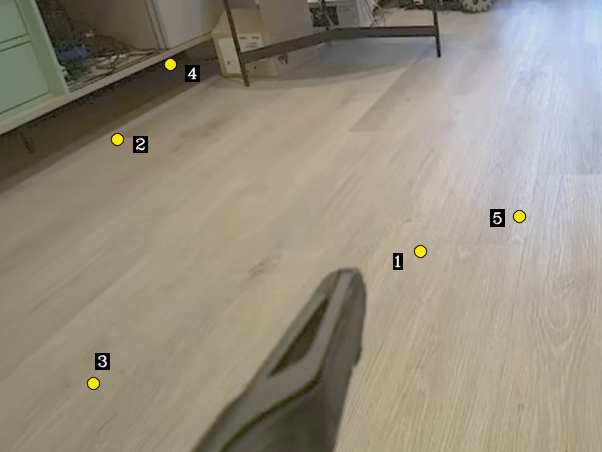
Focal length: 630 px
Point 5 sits 119.2 cm from the camera.
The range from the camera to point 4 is 297.5 cm.
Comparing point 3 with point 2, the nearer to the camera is point 3.
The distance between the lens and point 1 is 117.1 cm.
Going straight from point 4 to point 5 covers 213.4 cm.
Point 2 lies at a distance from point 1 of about 128.2 cm.
